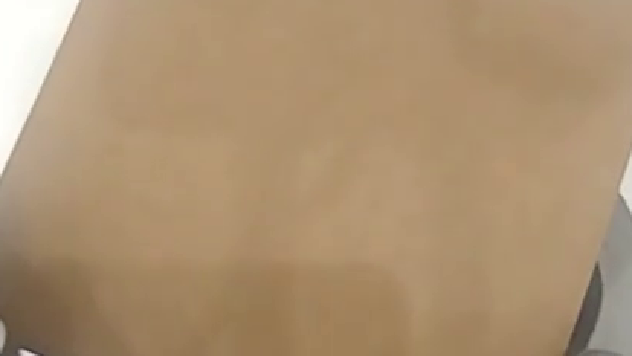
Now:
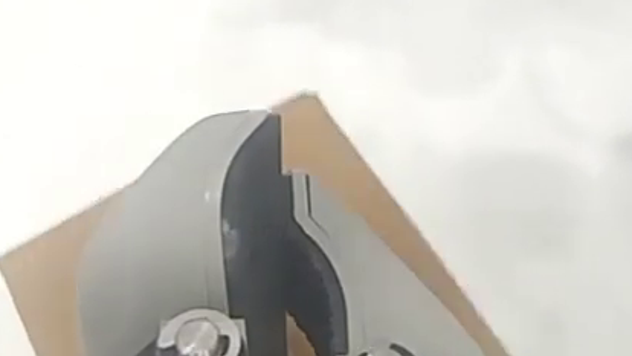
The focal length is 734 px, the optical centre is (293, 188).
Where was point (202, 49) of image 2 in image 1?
out of view
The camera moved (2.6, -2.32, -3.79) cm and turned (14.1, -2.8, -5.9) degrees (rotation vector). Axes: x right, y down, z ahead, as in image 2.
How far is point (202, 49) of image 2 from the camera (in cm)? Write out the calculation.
In image 1: out of view, so can't triangulate
Estimated depth ≈ 28.0 cm
